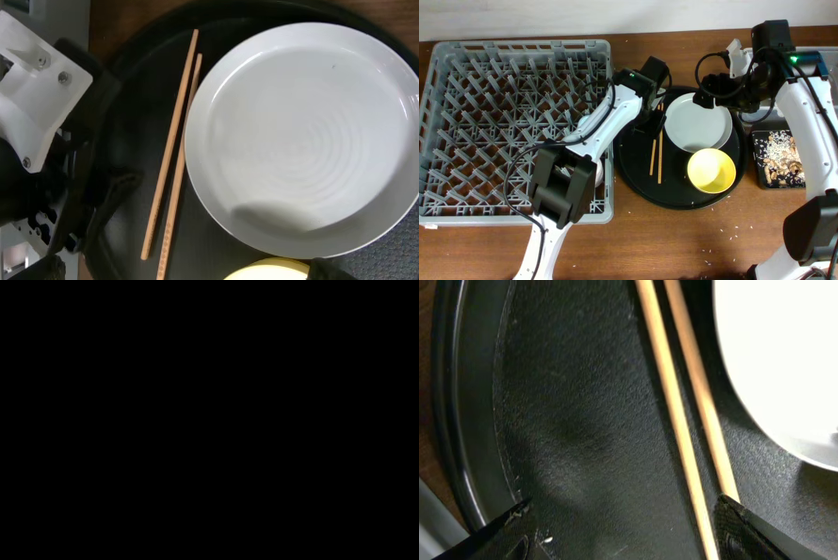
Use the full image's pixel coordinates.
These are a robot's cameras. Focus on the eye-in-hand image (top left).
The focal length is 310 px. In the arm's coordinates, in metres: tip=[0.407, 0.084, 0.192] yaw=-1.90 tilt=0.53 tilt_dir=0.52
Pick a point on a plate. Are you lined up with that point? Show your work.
Plate: at (308, 133)
Spot straight below the gripper: (272, 182)
Offset right in the image: about 0.028 m
Offset up in the image: about 0.044 m
Image right, in the arm's axes = (cos(yaw), sin(yaw)) = (cos(-1.90), sin(-1.90)) = (-0.323, -0.946)
Image up, in the arm's axes = (-sin(yaw), cos(yaw)) = (0.946, -0.323)
Move = offset right * image right + offset up * image up = 0.028 * (-0.323, -0.946) + 0.044 * (0.946, -0.323) = (0.033, -0.041) m
New position = tip + move = (0.407, 0.084) + (0.033, -0.041) = (0.440, 0.043) m
Length of the move = sqrt(0.033^2 + (-0.041)^2) = 0.053 m
Lined up (within 0.02 m)? 0.053 >= 0.02, so no
